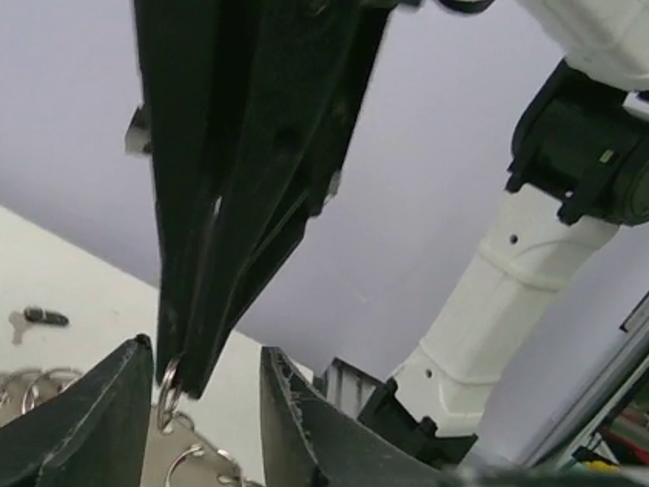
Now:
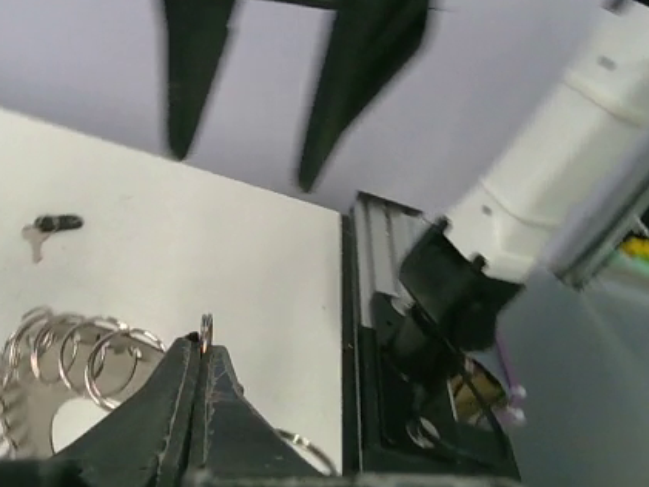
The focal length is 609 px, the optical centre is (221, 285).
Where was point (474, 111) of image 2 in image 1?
[447, 300]
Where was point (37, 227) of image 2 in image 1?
[24, 315]
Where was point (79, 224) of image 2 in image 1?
[64, 323]
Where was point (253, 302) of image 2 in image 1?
[212, 428]
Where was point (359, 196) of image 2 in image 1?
[335, 362]
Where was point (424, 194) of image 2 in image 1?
[395, 371]
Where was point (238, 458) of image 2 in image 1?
on the gripper
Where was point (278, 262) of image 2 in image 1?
[244, 399]
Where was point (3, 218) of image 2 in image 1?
out of view
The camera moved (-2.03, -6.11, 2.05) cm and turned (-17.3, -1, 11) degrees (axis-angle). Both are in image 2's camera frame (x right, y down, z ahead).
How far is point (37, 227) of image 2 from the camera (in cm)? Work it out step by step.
Same point in image 1: (24, 315)
Lens distortion: small
With the camera's turn undone = (24, 315) rotated by (17.3, 1, -11) degrees = (23, 167)
Shift in y = 167 - 227 = -60 px
Pixels from centre = 167 - 285 = -118 px
Depth = (focal length * move down - pixels from centre * move ahead) / shift = (609 * (-6.11) - (-118) * 2.05) / (-60) = (-3720.99 - (-241.9)) / (-60) = -3479.09 / (-60) = 58.0 cm
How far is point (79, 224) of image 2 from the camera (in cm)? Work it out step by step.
Same point in image 1: (64, 323)
Lens distortion: small
With the camera's turn undone = (64, 323) rotated by (17.3, 1, -11) degrees = (65, 167)
Shift in y = 167 - 224 = -57 px
Pixels from centre = 167 - 285 = -118 px
Depth = (focal length * move down - pixels from centre * move ahead) / shift = (609 * (-6.11) - (-118) * 2.05) / (-57) = (-3720.99 - (-241.9)) / (-57) = -3479.09 / (-57) = 61.0 cm
